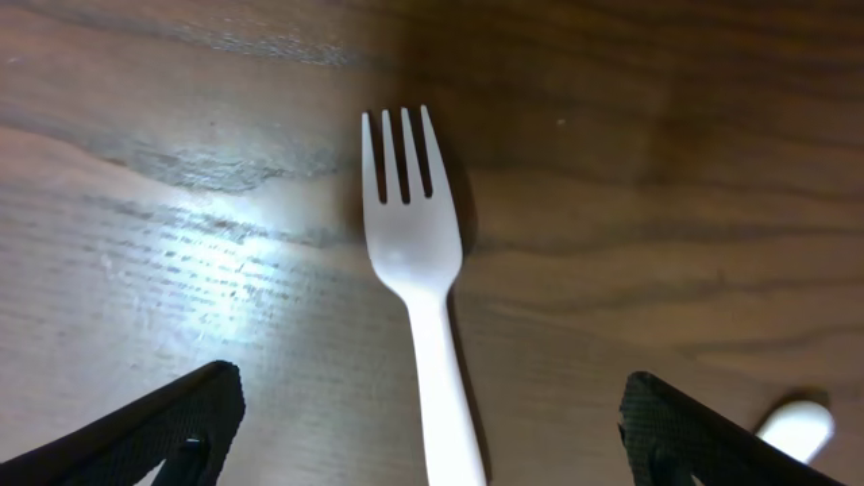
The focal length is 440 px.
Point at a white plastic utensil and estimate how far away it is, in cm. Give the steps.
Location: (797, 431)
Opposite edges: (776, 411), (823, 445)
Size in the image = √((823 - 776)² + (445 - 411)²) = 58 px
True size ≈ 2.0 cm
Depth = focal length × true size / size in the image = 440 × 2.0 / 58 = 15.2 cm
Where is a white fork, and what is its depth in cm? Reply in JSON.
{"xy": [412, 230], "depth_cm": 12.2}
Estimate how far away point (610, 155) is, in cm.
12.3
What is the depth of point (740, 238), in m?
0.14
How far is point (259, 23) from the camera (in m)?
0.11
